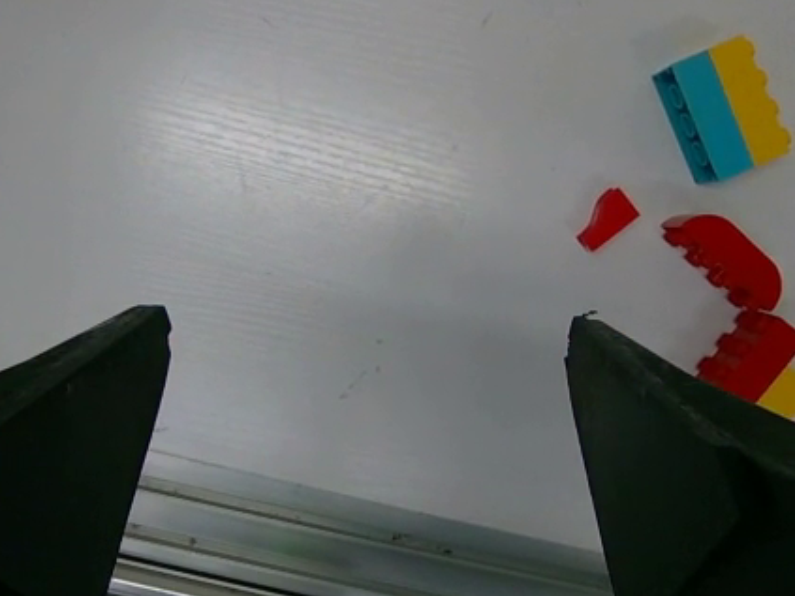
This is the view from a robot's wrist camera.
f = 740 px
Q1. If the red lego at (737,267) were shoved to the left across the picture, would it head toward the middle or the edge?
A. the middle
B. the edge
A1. A

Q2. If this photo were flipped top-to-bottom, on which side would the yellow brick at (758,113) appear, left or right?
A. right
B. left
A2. A

